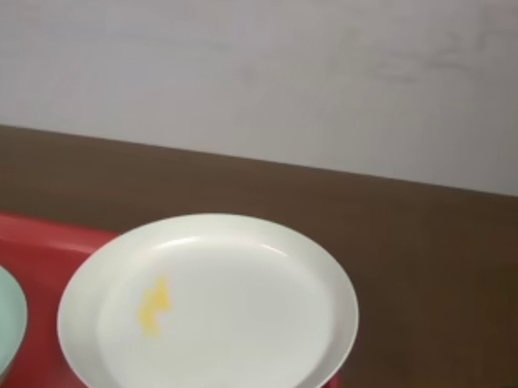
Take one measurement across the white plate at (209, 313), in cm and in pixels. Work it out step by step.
Real size ≈ 18.3 cm
Edges: (59, 323), (357, 323)
Apparent size = 357 - 59 = 298 px
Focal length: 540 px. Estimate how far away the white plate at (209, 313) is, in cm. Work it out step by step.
Distance = focal length * real size / apparent size = 540 * 18.3 / 298 = 33.2 cm
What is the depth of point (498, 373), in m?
0.35
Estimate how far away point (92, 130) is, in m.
0.65
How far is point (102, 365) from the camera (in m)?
0.32
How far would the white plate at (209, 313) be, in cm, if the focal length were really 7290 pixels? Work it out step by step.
Distance = focal length * real size / apparent size = 7290 * 18.3 / 298 = 447.7 cm
